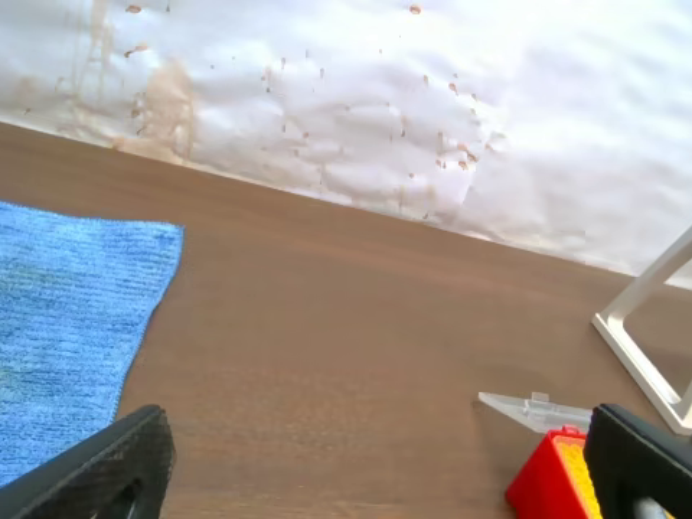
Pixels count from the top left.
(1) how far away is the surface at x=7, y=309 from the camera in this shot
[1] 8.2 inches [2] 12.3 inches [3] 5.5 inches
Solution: 2
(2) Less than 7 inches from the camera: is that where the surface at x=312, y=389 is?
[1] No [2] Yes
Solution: 1
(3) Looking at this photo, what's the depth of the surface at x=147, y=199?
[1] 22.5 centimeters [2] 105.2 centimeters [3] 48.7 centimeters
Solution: 3
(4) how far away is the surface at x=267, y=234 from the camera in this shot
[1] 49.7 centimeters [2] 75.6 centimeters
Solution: 1
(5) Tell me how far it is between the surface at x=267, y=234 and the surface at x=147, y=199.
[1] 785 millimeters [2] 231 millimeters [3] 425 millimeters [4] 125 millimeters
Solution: 4
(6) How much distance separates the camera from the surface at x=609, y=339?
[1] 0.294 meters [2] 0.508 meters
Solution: 2
